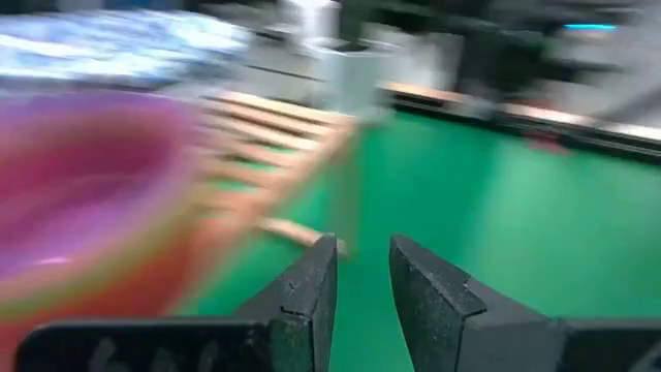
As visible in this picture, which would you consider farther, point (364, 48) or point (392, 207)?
point (364, 48)

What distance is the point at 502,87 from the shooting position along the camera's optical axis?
2.054 ft

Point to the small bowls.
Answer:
(84, 208)

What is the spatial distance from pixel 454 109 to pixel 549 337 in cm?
75.5

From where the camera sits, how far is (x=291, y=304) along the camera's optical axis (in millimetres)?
62

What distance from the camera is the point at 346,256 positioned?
1.272 feet

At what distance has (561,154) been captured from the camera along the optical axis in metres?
0.61

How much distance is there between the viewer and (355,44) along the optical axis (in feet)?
2.02

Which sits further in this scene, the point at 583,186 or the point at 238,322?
the point at 583,186

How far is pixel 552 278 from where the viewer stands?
14.57 inches

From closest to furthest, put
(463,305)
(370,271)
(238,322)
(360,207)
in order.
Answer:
(238,322)
(463,305)
(370,271)
(360,207)

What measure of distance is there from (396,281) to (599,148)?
71.5cm

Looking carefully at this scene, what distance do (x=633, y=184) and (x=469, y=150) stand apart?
0.26 meters

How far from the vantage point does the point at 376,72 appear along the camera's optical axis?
624mm

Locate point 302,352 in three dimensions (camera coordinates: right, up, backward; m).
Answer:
(-0.005, -0.025, -0.051)

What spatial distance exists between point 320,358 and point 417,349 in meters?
0.03

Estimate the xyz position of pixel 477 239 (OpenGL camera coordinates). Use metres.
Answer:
(0.182, -0.063, -0.421)

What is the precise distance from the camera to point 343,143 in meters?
0.31
